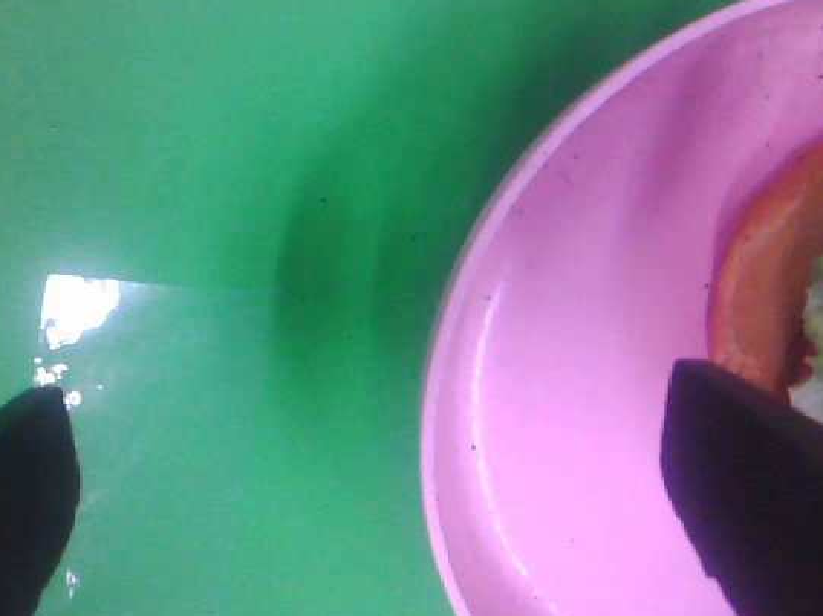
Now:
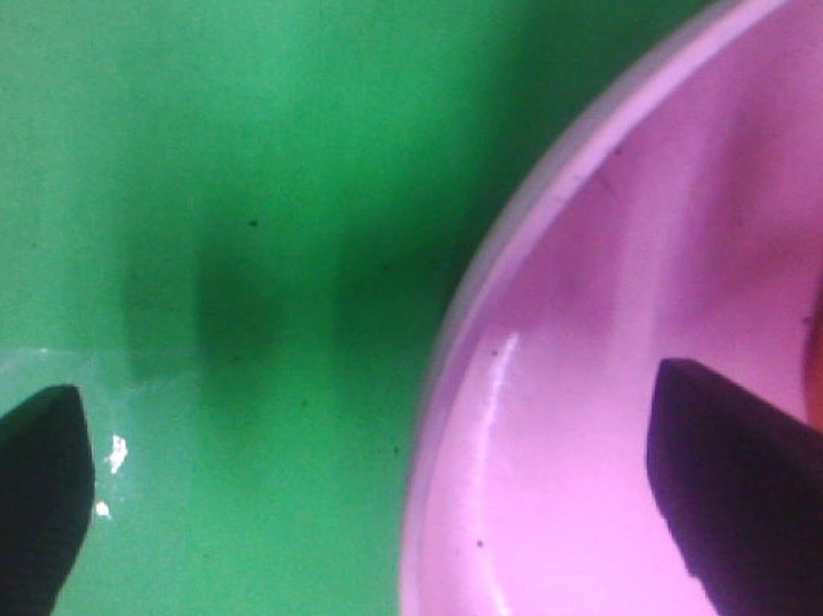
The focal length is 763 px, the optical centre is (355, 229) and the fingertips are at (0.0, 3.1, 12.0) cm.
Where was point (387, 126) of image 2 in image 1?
[422, 132]
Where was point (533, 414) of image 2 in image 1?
[515, 348]
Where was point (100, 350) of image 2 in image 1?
[208, 288]
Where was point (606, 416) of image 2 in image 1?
[563, 350]
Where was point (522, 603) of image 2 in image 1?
[501, 496]
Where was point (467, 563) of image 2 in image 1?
[463, 461]
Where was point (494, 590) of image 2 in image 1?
[484, 485]
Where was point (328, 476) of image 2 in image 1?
[362, 394]
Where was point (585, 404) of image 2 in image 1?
[552, 343]
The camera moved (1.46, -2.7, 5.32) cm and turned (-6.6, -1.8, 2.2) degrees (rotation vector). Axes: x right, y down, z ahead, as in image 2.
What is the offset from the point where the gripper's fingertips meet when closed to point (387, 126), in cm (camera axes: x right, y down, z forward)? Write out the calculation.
In image 1: (422, 132)
Lens distortion: small
Corrected for the turn = (422, 132) rotated by (6.6, 1.8, -2.2) degrees = (442, 37)
Disparity in y = 37 - 126 = -89 px
Pixels from centre = 37 - 229 = -192 px
Depth = (focal length · move down - pixels from centre · move ahead) / disparity = (763 · (-2.7) - (-192) · 5.32) / (-89) = (-2060.1 - (-1021.44)) / (-89) = -1038.66 / (-89) = 11.7 cm
Right of the camera = (x - centre x) · depth / focal length = (387 - 355) · 11.7 / 763 = 0.5 cm
Down from the camera = (y - centre y) · depth / focal length = (126 - 229) · 11.7 / 763 = -1.6 cm
Offset = (right, down, depth) - fingertips = (0.5, -1.6, 11.7) - (0.0, 3.1, 12.0) = (0.5, -4.7, -0.3) cm
Between the fingers? no
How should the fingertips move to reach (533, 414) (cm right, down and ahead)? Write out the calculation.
In image 1: (515, 348)
Lens distortion: small
Corrected for the turn = (515, 348) rotated by (6.6, 1.8, -2.2) degrees = (541, 253)
Disparity in y = 253 - 414 = -161 px
Pixels from centre = 253 - 229 = 24 px
Depth = (focal length · move down - pixels from centre · move ahead) / disparity = (763 · (-2.7) - 24 · 5.32) / (-161) = (-2060.1 - 127.68) / (-161) = -2187.78 / (-161) = 13.6 cm
Right of the camera = (x - centre x) · depth / focal length = (533 - 355) · 13.6 / 763 = 3.2 cm
Down from the camera = (y - centre y) · depth / focal length = (414 - 229) · 13.6 / 763 = 3.3 cm
Offset = (right, down, depth) - fingertips = (3.2, 3.3, 13.6) - (0.0, 3.1, 12.0) = (3.2, 0.2, 1.6) cm
Between the fingers? maybe
